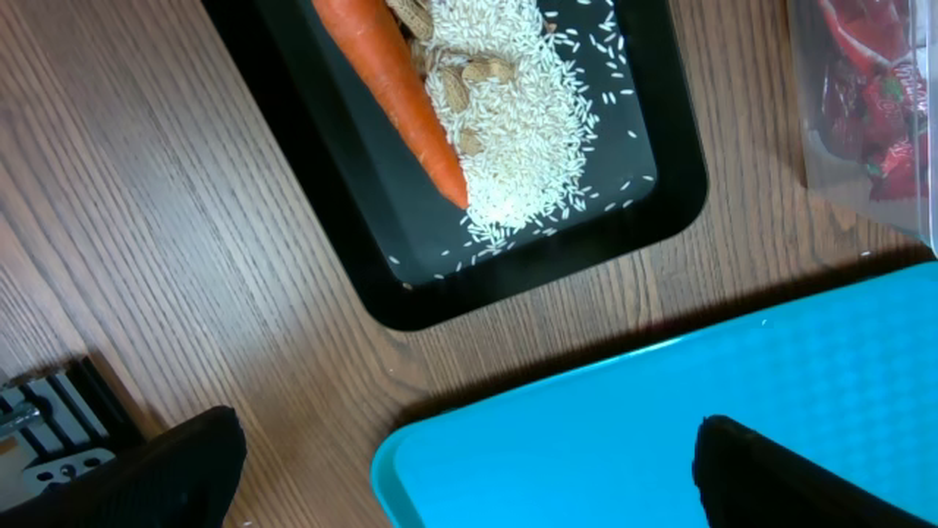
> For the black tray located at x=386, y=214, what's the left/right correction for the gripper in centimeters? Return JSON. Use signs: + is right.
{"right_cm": -4.9}
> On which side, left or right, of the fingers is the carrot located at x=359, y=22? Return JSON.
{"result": "left"}
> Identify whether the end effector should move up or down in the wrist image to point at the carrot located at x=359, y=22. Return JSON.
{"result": "up"}
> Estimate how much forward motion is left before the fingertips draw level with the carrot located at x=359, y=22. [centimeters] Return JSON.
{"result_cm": 17.1}
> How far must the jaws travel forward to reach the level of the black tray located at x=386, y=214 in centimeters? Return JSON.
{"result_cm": 19.0}
